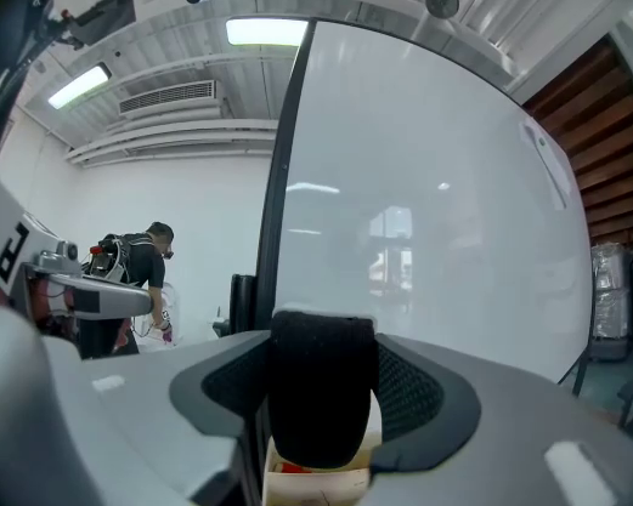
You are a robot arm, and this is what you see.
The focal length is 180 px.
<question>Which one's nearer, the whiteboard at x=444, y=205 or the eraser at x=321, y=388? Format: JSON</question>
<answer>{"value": "eraser"}</answer>
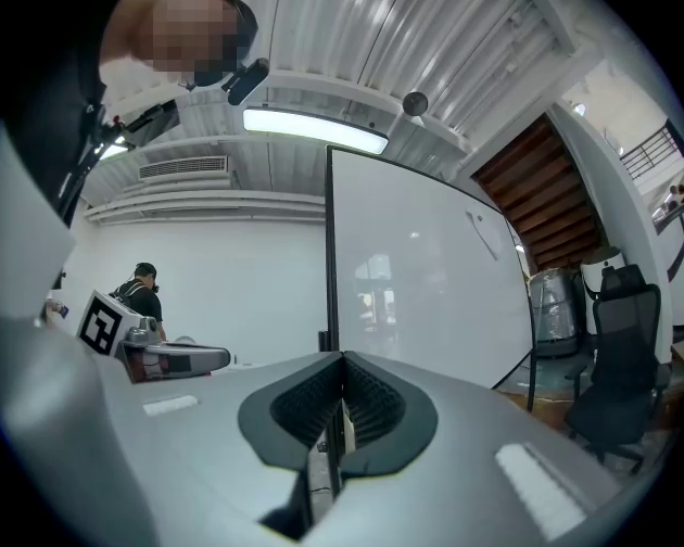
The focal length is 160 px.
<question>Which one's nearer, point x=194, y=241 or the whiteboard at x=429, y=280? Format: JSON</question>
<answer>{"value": "whiteboard at x=429, y=280"}</answer>
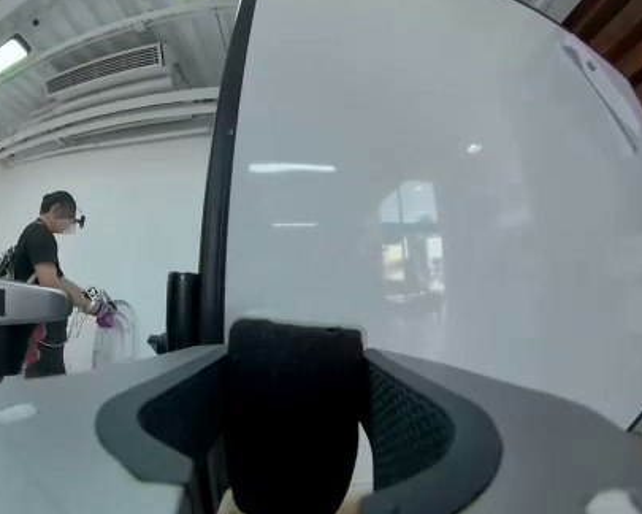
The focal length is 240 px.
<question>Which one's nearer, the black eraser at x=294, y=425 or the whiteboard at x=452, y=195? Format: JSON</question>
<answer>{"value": "black eraser"}</answer>
